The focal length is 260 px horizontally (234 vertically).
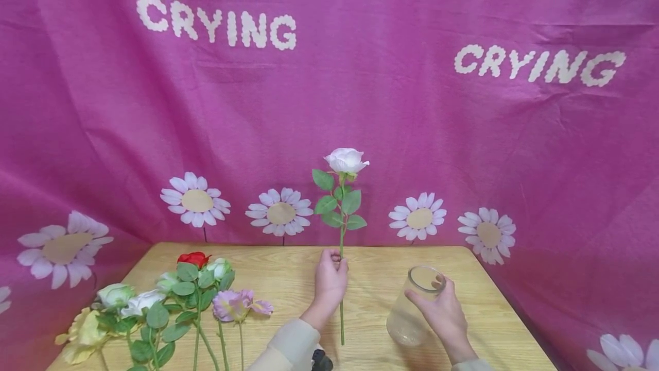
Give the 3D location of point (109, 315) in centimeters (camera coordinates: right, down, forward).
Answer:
(-47.2, 31.5, 56.3)

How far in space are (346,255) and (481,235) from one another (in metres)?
0.401

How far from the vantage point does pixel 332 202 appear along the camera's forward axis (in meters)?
0.504

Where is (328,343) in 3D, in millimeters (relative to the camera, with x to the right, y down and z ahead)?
(6, 375, 552)

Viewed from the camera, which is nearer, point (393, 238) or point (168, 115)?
point (168, 115)

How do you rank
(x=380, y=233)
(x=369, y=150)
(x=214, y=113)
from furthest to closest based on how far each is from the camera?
(x=380, y=233), (x=369, y=150), (x=214, y=113)

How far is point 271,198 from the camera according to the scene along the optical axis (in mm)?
692

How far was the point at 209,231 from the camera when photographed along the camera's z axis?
0.759 meters

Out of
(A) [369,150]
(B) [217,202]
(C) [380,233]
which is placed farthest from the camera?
(C) [380,233]

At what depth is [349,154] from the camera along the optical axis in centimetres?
51.2

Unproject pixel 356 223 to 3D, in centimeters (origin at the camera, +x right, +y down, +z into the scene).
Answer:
(6.4, 8.7, 53.4)

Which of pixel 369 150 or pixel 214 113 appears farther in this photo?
pixel 369 150

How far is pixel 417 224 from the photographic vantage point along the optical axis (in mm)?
754

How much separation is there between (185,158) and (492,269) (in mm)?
878

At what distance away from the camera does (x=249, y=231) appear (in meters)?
0.753

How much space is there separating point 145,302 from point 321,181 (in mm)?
482

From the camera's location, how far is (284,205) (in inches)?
28.05

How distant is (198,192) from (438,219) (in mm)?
677

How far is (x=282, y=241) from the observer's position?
788mm

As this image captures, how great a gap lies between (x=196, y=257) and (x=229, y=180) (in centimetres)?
25.8

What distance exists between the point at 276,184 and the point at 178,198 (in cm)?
25.5

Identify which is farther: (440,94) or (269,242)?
(269,242)

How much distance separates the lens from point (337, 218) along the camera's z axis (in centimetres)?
51.1
